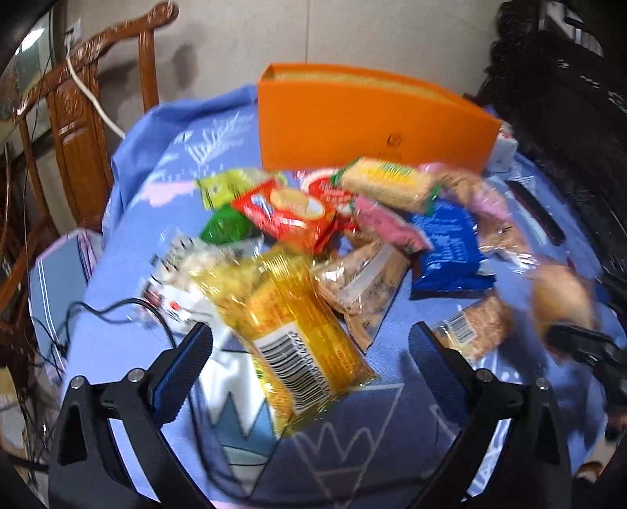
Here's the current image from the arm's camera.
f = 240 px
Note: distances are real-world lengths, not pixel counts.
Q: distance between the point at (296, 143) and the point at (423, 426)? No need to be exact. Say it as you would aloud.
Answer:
Twenty-nine centimetres.
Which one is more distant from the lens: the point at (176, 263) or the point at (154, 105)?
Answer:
The point at (154, 105).
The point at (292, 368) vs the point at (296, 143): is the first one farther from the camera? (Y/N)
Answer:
N.
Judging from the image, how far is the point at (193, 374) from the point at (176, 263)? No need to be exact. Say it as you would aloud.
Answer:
Nine centimetres.
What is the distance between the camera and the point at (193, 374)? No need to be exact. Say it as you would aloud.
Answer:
Eight centimetres.
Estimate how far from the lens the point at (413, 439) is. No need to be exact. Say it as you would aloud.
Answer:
Eleven centimetres.
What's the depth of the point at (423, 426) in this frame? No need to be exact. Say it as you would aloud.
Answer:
Twelve centimetres.
